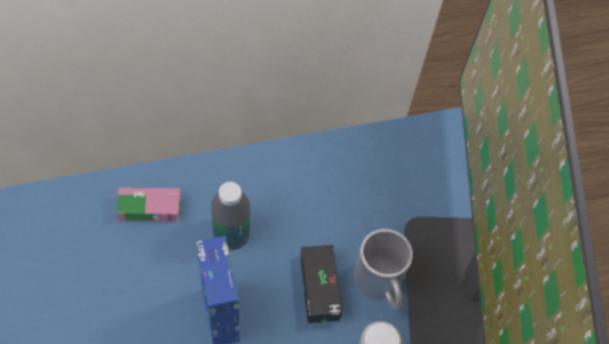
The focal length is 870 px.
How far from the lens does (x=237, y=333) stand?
1.20 metres

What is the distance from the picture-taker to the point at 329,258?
50.24 inches

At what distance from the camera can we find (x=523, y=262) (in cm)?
100.4

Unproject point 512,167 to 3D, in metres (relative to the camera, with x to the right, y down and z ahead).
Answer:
(0.250, -0.005, 1.063)

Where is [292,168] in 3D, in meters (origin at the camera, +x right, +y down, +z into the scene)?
(-0.019, -0.005, 1.384)

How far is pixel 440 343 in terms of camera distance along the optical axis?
1.25 m

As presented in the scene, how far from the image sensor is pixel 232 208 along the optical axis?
121.1cm

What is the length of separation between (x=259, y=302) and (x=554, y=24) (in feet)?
1.91

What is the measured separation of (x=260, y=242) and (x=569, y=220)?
0.56 m

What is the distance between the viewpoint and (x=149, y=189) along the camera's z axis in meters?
1.32

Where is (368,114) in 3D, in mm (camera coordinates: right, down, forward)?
(138, -125, 1914)

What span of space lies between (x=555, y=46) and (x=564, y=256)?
224 millimetres

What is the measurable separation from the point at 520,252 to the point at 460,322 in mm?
280

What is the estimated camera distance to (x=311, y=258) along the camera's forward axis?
1275 millimetres

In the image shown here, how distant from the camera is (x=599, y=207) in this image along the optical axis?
223.3cm

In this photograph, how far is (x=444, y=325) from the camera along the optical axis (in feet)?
4.15
